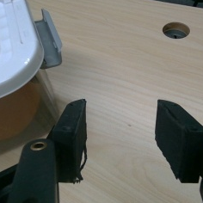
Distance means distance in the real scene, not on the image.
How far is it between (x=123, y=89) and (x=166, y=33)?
0.166 metres

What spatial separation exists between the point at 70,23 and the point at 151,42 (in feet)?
0.592

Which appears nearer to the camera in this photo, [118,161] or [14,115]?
[14,115]

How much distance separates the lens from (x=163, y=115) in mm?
90

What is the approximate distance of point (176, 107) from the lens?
8.9cm

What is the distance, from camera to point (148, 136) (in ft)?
0.811

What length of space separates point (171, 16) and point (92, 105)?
25.3 cm

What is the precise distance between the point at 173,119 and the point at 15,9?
0.204m

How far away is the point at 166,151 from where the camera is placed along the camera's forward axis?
0.088 metres

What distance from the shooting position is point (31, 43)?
16.7 cm

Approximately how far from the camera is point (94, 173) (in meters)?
0.231

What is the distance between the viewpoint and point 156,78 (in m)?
0.296

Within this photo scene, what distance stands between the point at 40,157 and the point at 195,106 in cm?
25.3

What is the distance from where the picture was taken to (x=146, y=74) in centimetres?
30.4

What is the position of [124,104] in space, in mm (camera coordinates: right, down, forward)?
(34, 5, 278)

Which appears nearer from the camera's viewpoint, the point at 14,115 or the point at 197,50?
the point at 14,115

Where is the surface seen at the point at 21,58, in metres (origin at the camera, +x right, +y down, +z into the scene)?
(-0.067, -0.037, 0.159)

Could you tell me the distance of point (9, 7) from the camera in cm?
20.8

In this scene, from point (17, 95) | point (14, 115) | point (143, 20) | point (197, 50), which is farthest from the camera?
point (143, 20)

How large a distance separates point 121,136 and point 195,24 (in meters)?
0.269

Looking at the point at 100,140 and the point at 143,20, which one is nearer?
the point at 100,140

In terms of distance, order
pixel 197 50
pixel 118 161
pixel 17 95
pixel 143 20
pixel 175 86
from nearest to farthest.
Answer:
1. pixel 17 95
2. pixel 118 161
3. pixel 175 86
4. pixel 197 50
5. pixel 143 20

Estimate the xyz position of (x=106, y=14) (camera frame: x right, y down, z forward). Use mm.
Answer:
(11, -190, 405)
